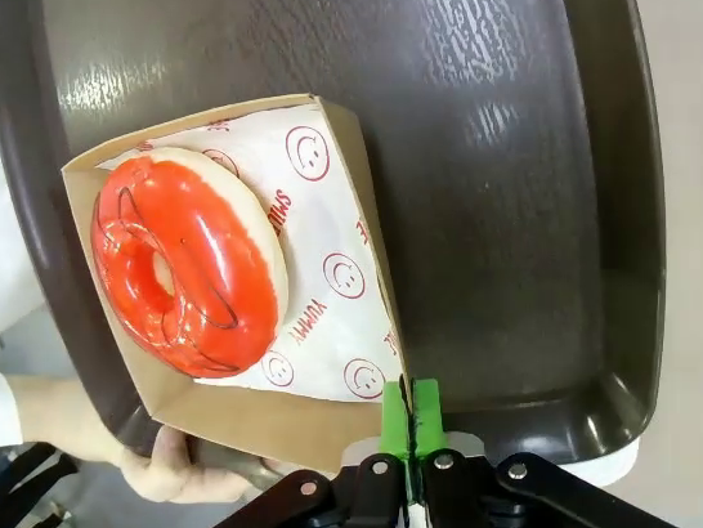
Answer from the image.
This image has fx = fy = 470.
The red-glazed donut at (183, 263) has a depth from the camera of 14.8 cm.
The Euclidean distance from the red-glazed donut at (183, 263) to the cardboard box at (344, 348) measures 7.0 cm.
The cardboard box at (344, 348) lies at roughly 17.9 cm from the camera.
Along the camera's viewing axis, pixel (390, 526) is 8.5 cm out.
